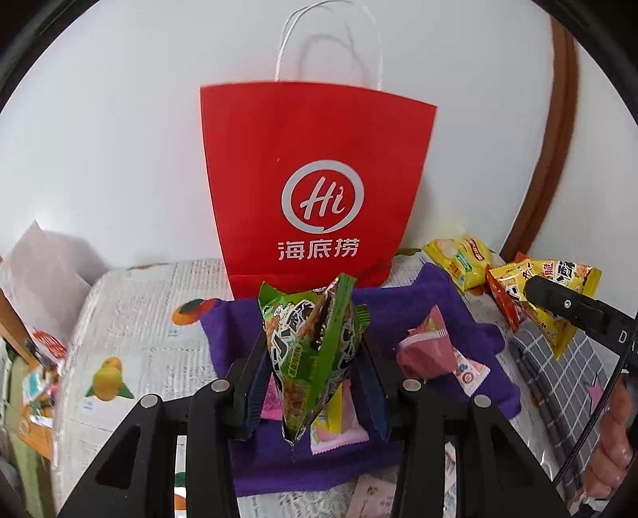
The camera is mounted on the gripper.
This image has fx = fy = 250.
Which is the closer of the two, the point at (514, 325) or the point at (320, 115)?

the point at (320, 115)

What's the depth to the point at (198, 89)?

0.218 meters

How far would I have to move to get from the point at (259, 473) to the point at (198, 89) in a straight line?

0.425 meters

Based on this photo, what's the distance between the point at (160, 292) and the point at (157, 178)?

0.175 meters

